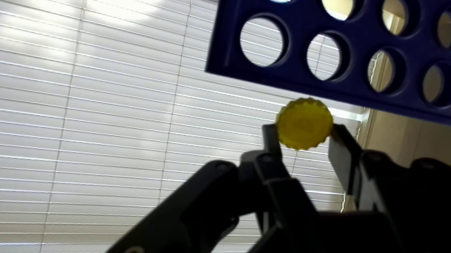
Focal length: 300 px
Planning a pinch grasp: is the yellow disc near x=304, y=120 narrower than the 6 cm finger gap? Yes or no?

yes

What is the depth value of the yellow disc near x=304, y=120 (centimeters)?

16.0 cm

